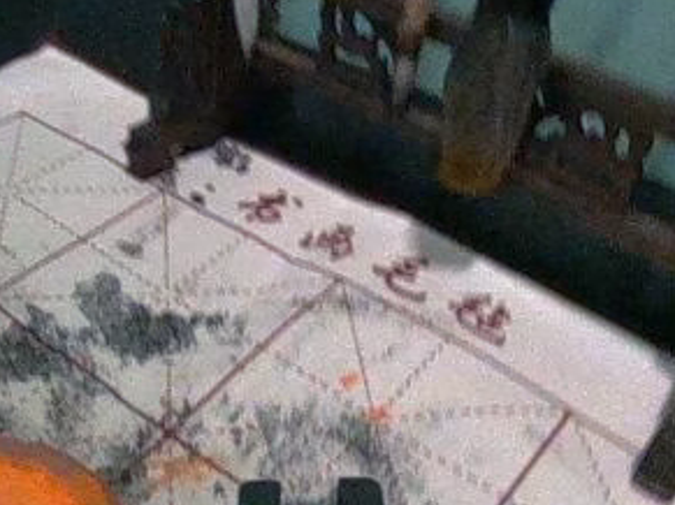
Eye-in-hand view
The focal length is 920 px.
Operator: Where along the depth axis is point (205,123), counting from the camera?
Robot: approximately 16.7 inches
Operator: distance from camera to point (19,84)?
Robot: approximately 18.3 inches
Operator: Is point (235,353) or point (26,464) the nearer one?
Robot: point (26,464)
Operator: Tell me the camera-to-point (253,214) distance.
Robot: approximately 15.7 inches
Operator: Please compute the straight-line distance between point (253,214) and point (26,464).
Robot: approximately 6.4 inches
